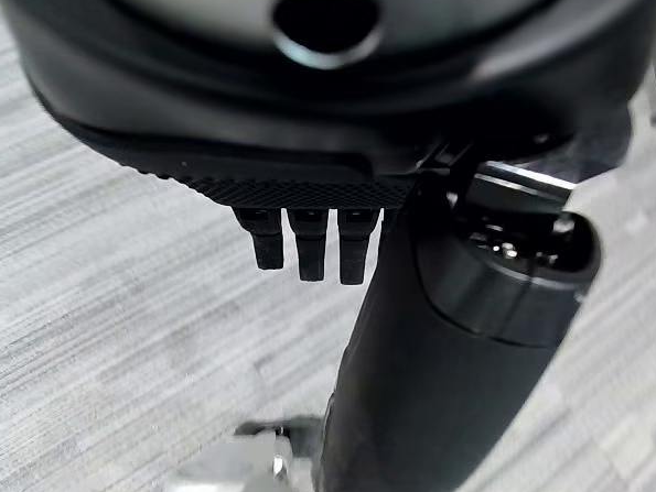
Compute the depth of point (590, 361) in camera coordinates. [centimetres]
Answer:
65.1cm
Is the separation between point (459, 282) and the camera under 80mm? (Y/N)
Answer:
Y
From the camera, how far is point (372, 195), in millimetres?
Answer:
71mm
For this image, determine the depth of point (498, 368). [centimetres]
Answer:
5.6cm
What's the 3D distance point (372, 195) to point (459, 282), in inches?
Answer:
1.1in
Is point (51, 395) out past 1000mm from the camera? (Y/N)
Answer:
N
